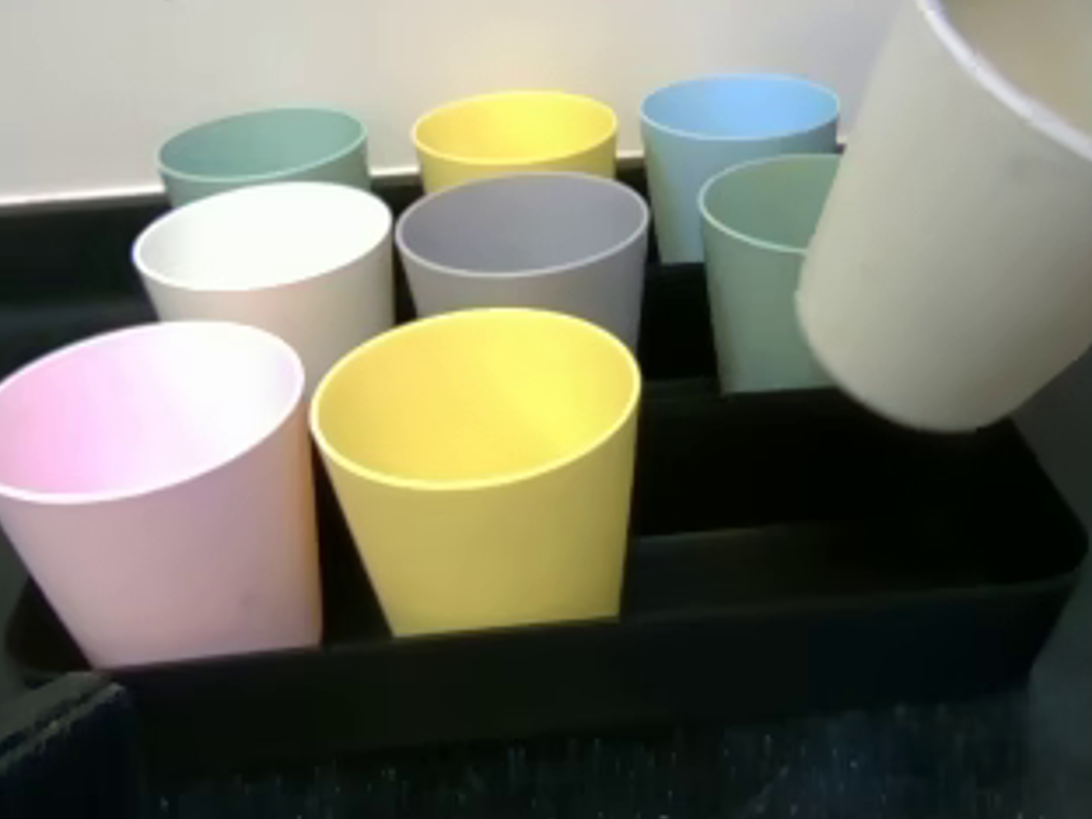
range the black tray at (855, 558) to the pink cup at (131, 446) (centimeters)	20.3
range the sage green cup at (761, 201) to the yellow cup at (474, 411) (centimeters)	13.9
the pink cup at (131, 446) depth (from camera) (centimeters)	28.6
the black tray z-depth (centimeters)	33.5
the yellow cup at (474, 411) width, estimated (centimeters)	6.3
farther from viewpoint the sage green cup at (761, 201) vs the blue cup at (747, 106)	blue cup
